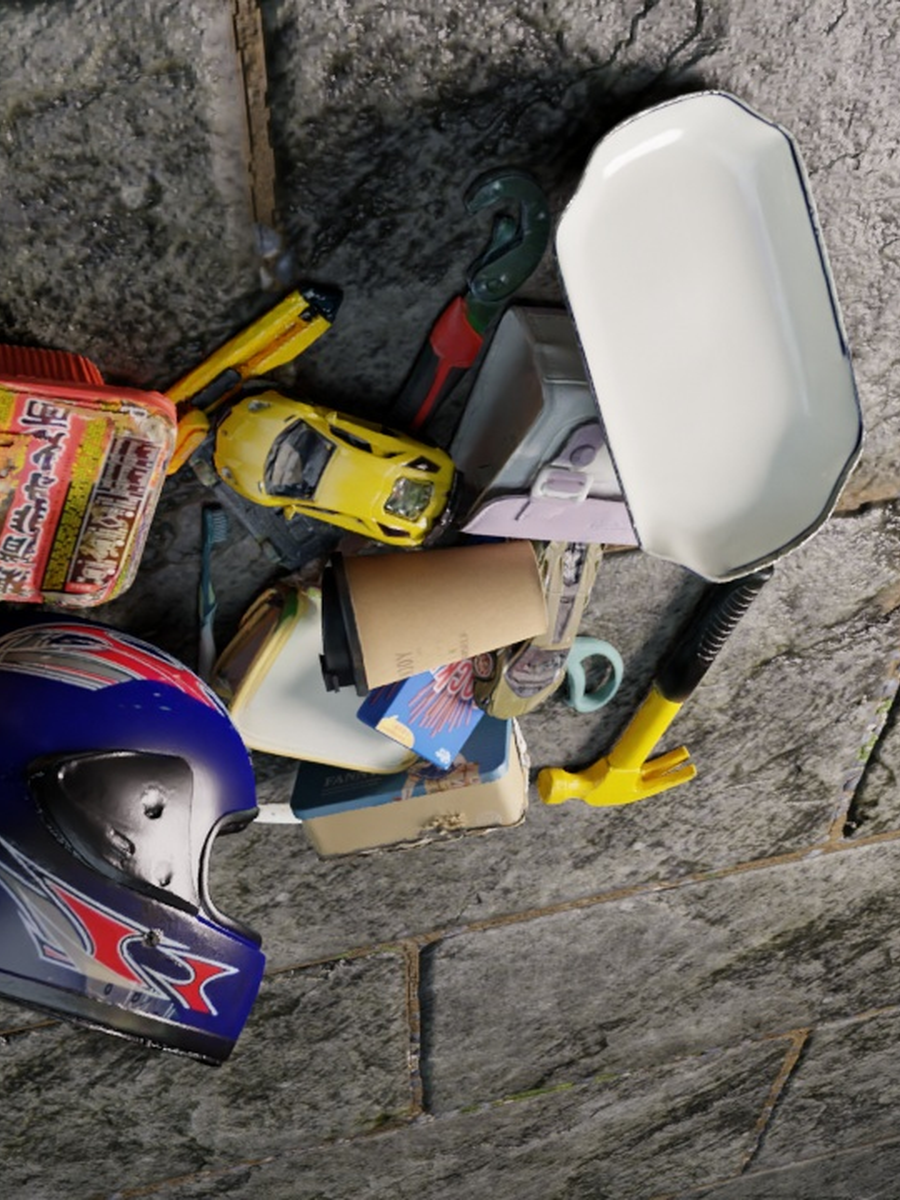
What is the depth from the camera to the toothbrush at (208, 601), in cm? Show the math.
Edge pixels: (215, 505), (204, 676)
Real span parallel to the image plane ~ 11.5 cm
Apparent span = sqrt((215 - 204)**2 + (676 - 505)**2) = 171 px
Focal length ~ 1530 px
Distance from the camera = focal length * real span / apparent span = 1530 * 11.5 / 171 = 102.9 cm
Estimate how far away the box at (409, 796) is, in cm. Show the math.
Edge pixels: (292, 813), (529, 766)
Real span parallel to the image plane ~ 18.1 cm
Apparent span = sqrt((529 - 292)**2 + (813 - 766)**2) = 242 px
Distance from the camera = focal length * real span / apparent span = 1530 * 18.1 / 242 = 114.4 cm
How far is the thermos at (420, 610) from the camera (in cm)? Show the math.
Edge pixels: (322, 628), (546, 607)
Real span parallel to the image plane ~ 14.1 cm
Apparent span = sqrt((546 - 322)**2 + (628 - 607)**2) = 225 px
Distance from the camera = focal length * real span / apparent span = 1530 * 14.1 / 225 = 95.9 cm
